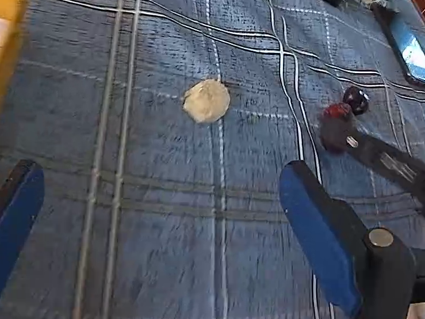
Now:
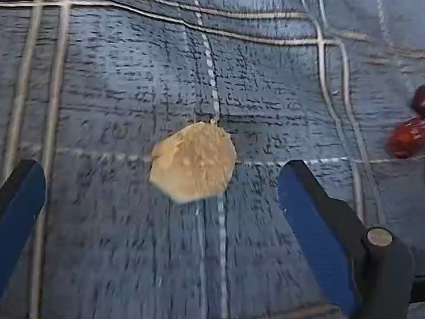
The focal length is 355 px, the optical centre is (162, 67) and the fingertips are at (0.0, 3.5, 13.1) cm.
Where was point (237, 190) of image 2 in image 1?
[229, 120]
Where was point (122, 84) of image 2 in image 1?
[168, 60]
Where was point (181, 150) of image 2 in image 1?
[201, 91]
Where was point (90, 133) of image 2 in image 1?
[152, 81]
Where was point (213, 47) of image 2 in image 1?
[218, 47]
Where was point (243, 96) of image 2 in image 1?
[233, 74]
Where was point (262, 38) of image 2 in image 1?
[246, 47]
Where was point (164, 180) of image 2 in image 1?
[192, 105]
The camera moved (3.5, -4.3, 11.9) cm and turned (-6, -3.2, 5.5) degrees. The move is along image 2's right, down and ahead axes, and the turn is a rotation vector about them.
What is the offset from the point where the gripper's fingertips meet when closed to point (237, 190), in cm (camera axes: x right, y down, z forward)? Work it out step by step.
Match in image 1: (229, 120)
Lens distortion: small
Corrected for the turn = (229, 120) rotated by (6, 3.2, -5.5) degrees = (252, 75)
Disparity in y = 75 - 190 = -115 px
Pixels from centre = 75 - 67 = 8 px
Depth = (focal length * move down - pixels from centre * move ahead) / disparity = (355 * (-4.3) - 8 * 11.9) / (-115) = (-1526.5 - 95.2) / (-115) = -1621.7 / (-115) = 14.1 cm
Right of the camera: about 3.2 cm
Down from the camera: about 5.2 cm
From the fingertips = (right, down, depth) - fingertips = (3.2, 5.2, 14.1) - (0.0, 3.5, 13.1) = (3.2, 1.7, 1.0) cm
Is that point where the fingertips would close? no
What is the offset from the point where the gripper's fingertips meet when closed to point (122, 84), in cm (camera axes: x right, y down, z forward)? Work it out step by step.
Match in image 1: (168, 60)
Lens distortion: small
Corrected for the turn = (168, 60) rotated by (6, 3.2, -5.5) degrees = (185, 21)
Disparity in x = 185 - 122 = 63 px
Pixels from centre = 185 - 162 = 23 px
Depth = (focal length * move right - pixels from centre * move ahead) / disparity = (355 * 3.5 - 23 * 11.9) / 63 = (1242.5 - 273.7) / 63 = 968.8 / 63 = 15.4 cm
Right of the camera = (x - centre x) * depth / focal length = (122 - 162) * 15.4 / 355 = -1.7 cm
Down from the camera = (y - centre y) * depth / focal length = (84 - 67) * 15.4 / 355 = 0.7 cm
From the fingertips = (right, down, depth) - fingertips = (-1.7, 0.7, 15.4) - (0.0, 3.5, 13.1) = (-1.7, -2.8, 2.3) cm
Is that point where the fingertips would close? no
